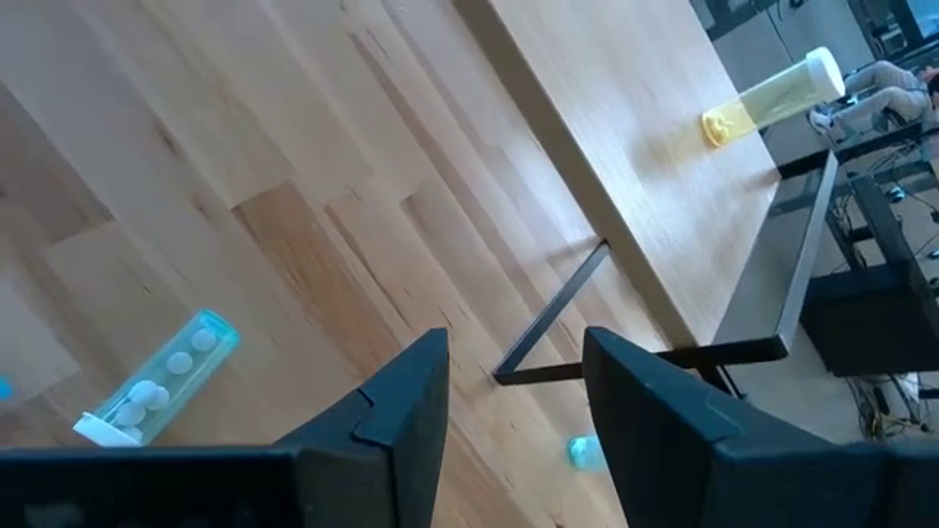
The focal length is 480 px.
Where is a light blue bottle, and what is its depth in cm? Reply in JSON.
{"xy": [584, 452], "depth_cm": 34.8}
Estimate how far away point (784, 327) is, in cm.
18.7
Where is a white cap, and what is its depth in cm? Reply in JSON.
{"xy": [819, 59], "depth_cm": 23.0}
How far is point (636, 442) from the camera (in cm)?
8.0
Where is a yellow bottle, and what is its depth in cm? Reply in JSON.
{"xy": [807, 85], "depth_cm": 23.8}
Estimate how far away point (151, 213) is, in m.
0.221
